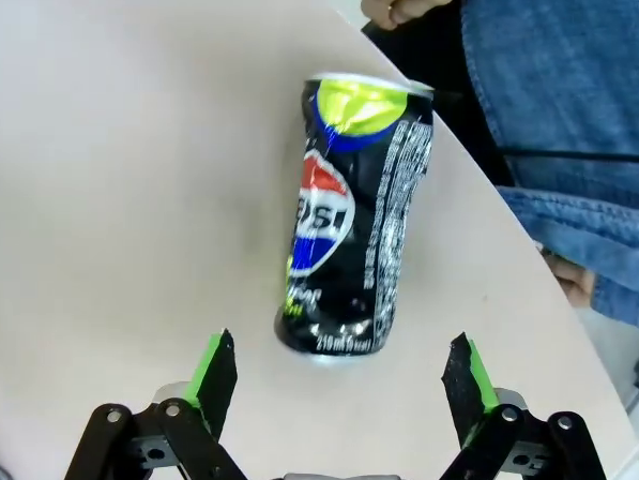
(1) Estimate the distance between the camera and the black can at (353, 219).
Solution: 13.4 cm
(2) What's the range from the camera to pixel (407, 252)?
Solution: 19.5 cm
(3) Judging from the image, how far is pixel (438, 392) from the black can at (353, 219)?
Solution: 16.1 cm
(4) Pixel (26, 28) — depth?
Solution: 11.8 cm
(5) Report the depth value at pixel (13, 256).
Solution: 14.7 cm
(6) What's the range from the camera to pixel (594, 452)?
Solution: 7.4 cm
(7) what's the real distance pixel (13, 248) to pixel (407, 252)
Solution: 19.8 cm
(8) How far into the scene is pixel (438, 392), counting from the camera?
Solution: 23.4 cm
